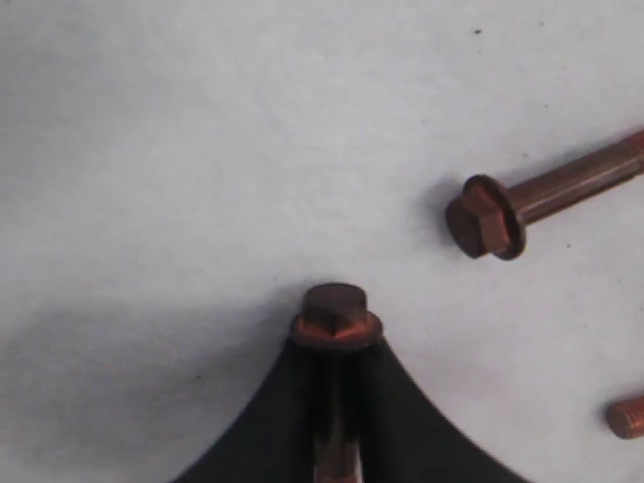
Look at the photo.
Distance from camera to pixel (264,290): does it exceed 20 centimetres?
no
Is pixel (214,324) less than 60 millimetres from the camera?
no
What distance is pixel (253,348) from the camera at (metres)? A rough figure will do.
0.12 metres
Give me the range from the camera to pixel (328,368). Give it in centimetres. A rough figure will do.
10 centimetres
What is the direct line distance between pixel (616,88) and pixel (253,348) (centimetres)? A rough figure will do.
11 centimetres
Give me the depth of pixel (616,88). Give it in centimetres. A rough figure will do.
12 centimetres
